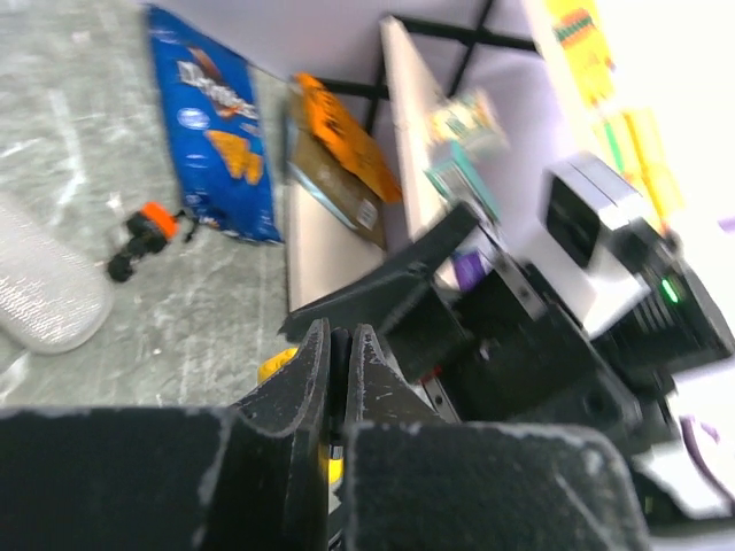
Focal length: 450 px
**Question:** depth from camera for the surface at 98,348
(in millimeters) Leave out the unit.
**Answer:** 409

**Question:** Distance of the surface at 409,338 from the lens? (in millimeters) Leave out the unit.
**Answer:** 272

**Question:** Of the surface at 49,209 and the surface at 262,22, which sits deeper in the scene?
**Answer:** surface at 262,22

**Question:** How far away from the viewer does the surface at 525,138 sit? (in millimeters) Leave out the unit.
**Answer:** 874

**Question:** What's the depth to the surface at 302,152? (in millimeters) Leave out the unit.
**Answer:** 694

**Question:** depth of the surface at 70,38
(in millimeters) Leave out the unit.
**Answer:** 480

